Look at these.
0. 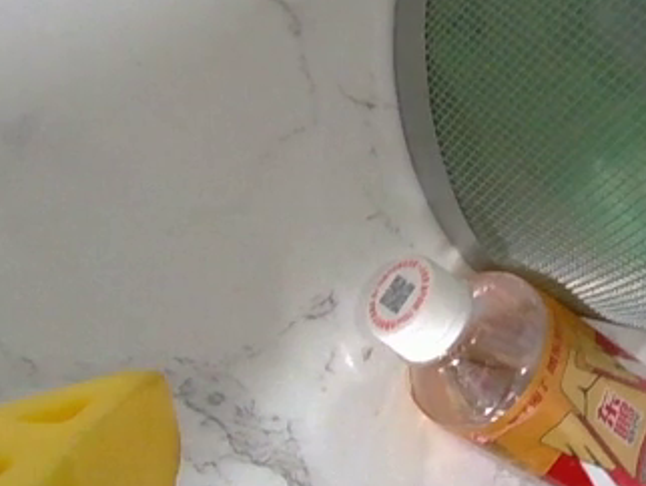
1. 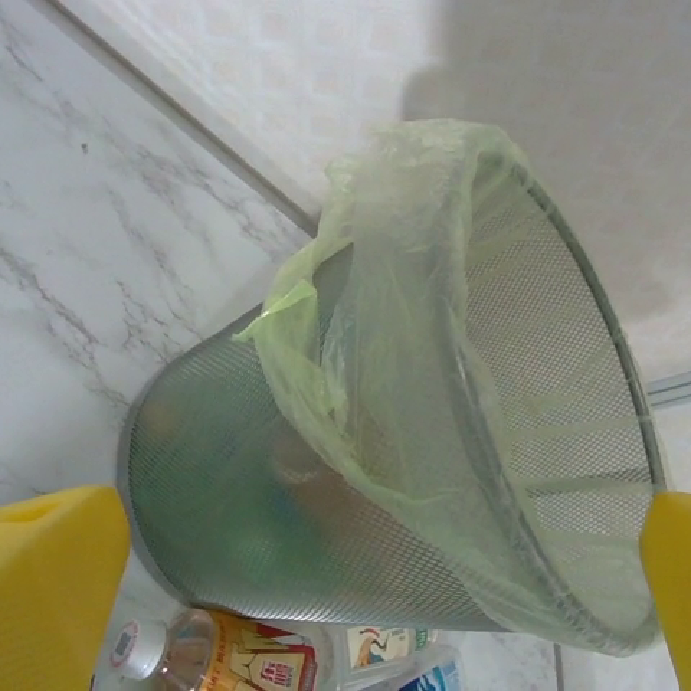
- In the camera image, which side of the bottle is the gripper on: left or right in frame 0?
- left
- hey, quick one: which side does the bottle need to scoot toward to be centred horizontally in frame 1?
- right
